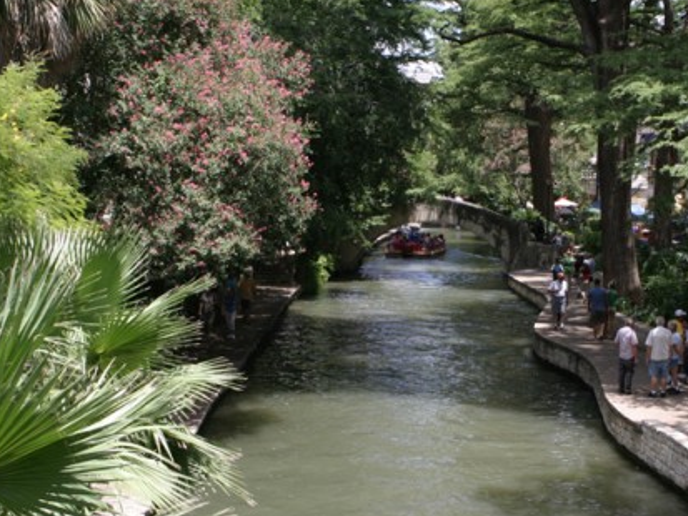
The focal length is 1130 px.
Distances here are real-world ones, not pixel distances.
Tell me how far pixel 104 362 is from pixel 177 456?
2.98 ft

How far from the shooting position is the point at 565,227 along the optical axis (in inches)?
2006

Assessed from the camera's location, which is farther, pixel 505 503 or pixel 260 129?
pixel 260 129

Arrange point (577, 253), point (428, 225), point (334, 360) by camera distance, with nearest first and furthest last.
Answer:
point (334, 360) < point (577, 253) < point (428, 225)

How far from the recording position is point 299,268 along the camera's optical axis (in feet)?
126

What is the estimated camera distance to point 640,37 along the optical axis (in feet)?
83.0

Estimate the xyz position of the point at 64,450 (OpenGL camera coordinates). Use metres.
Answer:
(-1.23, -0.85, -5.08)

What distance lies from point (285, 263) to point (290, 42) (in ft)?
36.3

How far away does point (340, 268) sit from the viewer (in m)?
45.1

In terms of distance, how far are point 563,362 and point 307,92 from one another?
9.10m

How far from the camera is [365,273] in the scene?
154ft

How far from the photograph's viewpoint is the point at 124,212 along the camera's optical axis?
19745mm

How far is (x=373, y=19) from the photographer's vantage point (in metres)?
32.1

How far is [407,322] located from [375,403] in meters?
11.1

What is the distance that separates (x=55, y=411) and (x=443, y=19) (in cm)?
2912

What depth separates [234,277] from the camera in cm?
2661

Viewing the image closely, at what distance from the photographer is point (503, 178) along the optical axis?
61.0 meters

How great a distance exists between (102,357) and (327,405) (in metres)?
13.0

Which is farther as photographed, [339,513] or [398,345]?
[398,345]

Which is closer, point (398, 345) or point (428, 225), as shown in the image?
point (398, 345)

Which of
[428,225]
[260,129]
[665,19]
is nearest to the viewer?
[260,129]

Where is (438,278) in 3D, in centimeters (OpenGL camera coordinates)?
(386, -85, -4587)

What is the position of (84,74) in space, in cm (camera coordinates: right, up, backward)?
(-482, 343, -2150)
